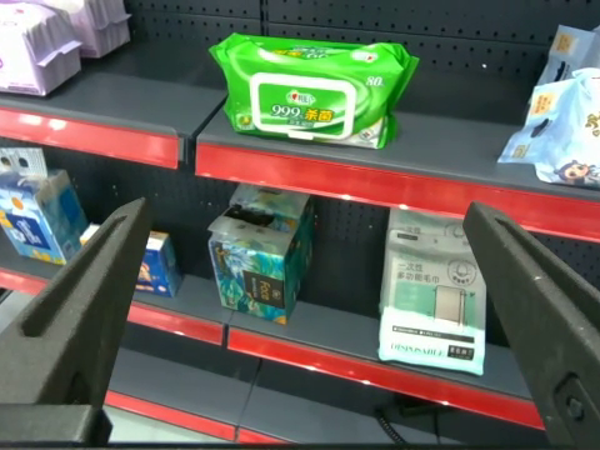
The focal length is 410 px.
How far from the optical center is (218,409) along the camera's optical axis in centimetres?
94.6

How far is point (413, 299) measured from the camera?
71.8 centimetres

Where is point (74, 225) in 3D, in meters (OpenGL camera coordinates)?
(-0.444, -0.002, -0.784)

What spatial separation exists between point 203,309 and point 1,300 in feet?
2.82

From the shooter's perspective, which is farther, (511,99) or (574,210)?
(511,99)

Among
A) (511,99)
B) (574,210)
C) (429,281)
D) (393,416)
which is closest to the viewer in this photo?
(574,210)

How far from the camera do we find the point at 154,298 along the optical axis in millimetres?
759

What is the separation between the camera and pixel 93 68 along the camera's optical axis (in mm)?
622

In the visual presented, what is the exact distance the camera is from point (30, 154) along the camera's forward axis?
70.2cm

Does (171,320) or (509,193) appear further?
(171,320)

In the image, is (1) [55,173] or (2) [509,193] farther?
(1) [55,173]

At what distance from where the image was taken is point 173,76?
0.61 metres

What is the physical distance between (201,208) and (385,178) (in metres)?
0.50

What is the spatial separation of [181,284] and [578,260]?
29.66 inches

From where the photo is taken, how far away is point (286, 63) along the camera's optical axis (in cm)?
42.6

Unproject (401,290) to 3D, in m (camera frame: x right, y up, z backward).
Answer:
(0.177, -0.115, -0.723)

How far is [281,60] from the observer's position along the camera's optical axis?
1.399 ft

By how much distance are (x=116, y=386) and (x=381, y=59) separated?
0.92m

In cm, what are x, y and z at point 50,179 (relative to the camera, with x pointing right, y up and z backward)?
(-45.1, 8.2, -71.9)

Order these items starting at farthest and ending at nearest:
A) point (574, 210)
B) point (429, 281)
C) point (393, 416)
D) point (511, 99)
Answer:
point (393, 416) > point (429, 281) > point (511, 99) > point (574, 210)

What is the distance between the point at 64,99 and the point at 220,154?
0.24 metres

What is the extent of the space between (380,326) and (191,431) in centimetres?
56.5

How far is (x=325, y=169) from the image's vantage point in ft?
1.53
